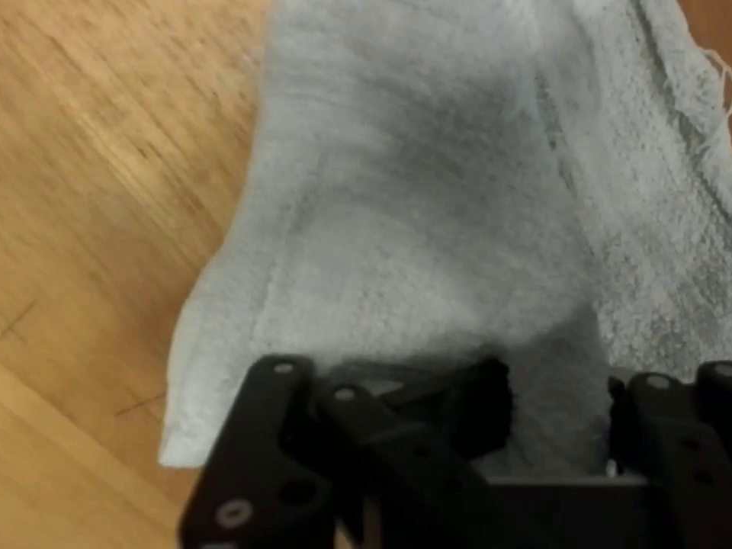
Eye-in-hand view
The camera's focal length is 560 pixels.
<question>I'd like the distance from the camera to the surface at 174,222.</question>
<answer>Close to 16.2 centimeters.</answer>
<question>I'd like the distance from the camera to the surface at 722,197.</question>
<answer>Close to 15.1 centimeters.</answer>
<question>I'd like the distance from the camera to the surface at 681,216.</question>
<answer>Close to 15.3 centimeters.</answer>
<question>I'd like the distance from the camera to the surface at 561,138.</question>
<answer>Close to 14.6 centimeters.</answer>
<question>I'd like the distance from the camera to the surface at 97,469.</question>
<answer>Close to 18.7 centimeters.</answer>
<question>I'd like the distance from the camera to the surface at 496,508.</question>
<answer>Close to 7.7 centimeters.</answer>
